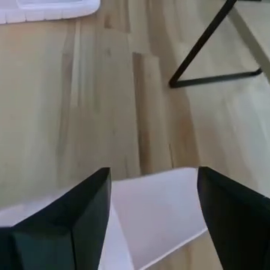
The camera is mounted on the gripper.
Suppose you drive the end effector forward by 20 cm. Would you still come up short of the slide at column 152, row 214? no
